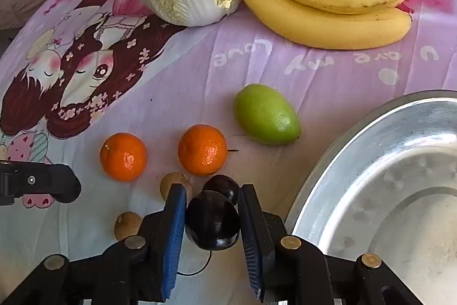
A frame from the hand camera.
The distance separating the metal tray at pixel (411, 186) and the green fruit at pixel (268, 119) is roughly 118 mm.
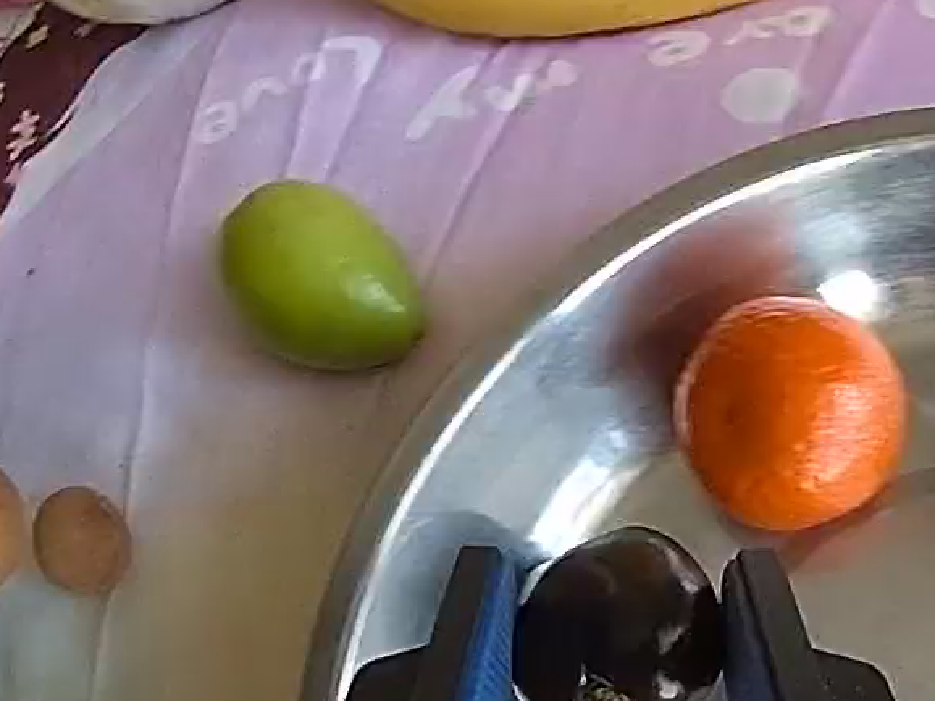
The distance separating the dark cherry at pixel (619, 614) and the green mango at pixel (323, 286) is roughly 117 mm.
